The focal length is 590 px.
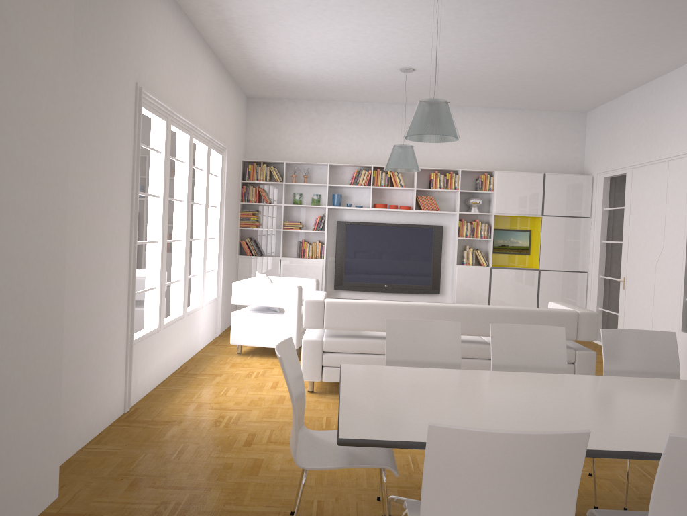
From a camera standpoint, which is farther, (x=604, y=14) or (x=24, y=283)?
(x=604, y=14)

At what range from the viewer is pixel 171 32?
5.33 m

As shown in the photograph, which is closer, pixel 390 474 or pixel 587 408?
pixel 587 408

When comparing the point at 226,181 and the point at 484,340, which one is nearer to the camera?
the point at 484,340

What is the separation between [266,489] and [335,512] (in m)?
0.46

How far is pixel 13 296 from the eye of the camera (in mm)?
2635

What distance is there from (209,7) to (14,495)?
4.41m

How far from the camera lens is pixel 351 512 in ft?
10.3

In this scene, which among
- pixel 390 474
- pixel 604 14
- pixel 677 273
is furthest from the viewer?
pixel 677 273

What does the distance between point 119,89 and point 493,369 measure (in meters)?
3.18

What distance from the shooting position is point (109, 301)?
4194mm

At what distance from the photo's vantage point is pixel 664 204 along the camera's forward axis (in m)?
6.98

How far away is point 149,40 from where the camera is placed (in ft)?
15.7

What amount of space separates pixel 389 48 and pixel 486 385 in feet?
15.0

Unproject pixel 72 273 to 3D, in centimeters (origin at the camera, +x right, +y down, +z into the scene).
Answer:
(-164, 17, 360)

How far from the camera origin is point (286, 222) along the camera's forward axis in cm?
913

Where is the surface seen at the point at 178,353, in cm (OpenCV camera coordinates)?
(-167, 110, 605)

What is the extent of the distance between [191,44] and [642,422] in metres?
5.27

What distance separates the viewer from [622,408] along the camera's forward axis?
2.71 metres

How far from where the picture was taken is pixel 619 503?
3.37 metres

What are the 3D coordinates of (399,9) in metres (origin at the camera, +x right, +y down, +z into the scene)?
(0.51, -2.14, 5.41)

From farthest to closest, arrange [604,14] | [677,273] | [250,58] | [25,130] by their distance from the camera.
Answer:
1. [250,58]
2. [677,273]
3. [604,14]
4. [25,130]

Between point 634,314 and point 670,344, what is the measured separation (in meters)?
4.19
